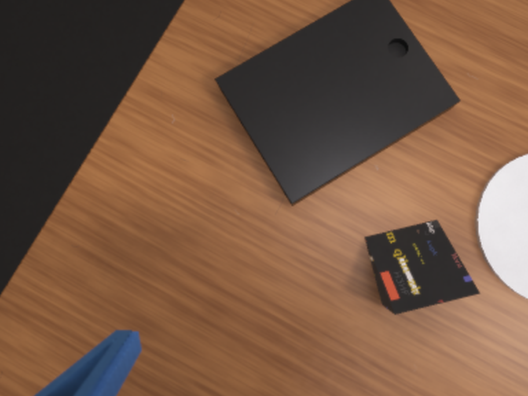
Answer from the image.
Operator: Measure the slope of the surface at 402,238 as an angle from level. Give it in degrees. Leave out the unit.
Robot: 35
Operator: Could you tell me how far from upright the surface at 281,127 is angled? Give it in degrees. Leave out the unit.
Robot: 90
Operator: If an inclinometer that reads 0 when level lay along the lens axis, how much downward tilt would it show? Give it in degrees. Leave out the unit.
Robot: 82
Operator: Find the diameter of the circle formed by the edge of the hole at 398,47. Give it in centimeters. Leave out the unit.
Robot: 1.3
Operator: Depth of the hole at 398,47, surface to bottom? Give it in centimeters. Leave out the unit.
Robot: 0.5
